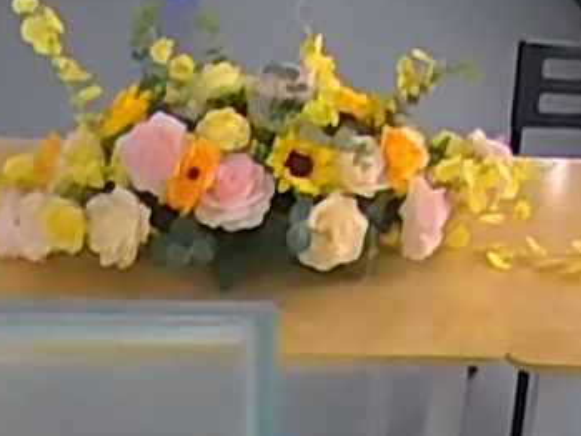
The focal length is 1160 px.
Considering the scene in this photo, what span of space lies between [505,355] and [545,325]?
86mm

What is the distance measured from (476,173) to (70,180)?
0.49m

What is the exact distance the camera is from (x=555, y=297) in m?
1.40

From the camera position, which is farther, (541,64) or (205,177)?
(541,64)

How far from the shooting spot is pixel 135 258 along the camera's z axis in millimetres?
1337

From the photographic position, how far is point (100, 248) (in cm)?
133.1

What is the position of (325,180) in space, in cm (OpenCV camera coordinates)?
(4.0, -4.3, 133.8)

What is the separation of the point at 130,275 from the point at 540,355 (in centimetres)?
47.8

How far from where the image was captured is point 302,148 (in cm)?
132.8

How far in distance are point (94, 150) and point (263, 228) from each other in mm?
236

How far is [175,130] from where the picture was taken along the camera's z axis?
1.33m

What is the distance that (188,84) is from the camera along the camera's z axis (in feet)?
4.76

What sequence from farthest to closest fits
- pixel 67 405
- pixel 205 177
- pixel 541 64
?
pixel 541 64 > pixel 67 405 > pixel 205 177

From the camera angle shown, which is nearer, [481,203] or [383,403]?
[481,203]

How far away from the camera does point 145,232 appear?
1.32 m

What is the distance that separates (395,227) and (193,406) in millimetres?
691

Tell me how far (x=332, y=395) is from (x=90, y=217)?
72.8 centimetres

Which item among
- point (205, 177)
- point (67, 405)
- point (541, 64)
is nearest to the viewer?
point (205, 177)

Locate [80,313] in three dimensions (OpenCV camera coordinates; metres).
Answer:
(-0.136, 0.062, 0.759)

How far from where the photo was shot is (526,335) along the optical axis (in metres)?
1.30

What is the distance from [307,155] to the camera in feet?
4.36

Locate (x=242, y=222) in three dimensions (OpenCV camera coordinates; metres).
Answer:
(-0.055, 0.005, 1.333)

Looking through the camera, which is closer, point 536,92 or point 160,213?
point 160,213
